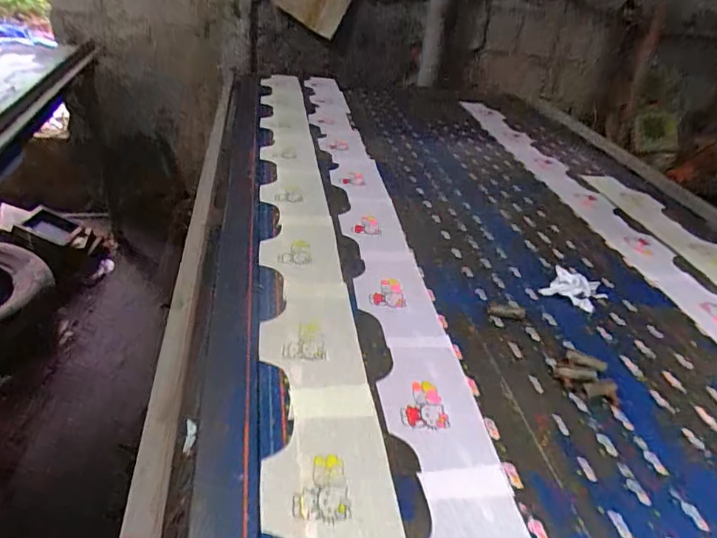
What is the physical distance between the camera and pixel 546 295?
3.333 feet

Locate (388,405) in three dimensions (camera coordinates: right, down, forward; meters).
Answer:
(0.041, 0.188, 0.726)

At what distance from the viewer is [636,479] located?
0.66 meters

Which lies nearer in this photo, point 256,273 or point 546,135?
point 256,273

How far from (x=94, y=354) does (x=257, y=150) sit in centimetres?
133.9

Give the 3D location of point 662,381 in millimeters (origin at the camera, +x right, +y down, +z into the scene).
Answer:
(476, 176, 823)

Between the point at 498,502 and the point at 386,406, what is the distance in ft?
0.62

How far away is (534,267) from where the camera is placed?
1076 mm

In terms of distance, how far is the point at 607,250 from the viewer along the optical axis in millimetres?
1204

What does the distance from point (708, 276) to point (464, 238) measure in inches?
20.74

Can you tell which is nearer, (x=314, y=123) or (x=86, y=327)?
(x=314, y=123)

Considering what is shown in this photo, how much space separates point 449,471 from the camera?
0.64 meters

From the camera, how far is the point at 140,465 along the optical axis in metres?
0.61

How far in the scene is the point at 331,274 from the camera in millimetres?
1020

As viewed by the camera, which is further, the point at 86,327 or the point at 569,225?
the point at 86,327

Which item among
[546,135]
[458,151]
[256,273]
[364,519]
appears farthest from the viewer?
[546,135]

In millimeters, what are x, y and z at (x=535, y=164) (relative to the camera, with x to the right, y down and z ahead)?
(618, -364, 1836)

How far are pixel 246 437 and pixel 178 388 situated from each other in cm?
14.1

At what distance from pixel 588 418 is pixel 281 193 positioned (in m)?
0.83

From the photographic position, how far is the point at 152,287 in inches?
96.39

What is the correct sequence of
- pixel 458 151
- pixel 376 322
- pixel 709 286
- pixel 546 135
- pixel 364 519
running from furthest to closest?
pixel 546 135 → pixel 458 151 → pixel 709 286 → pixel 376 322 → pixel 364 519

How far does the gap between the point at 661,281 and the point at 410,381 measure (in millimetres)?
679

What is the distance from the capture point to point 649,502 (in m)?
0.63
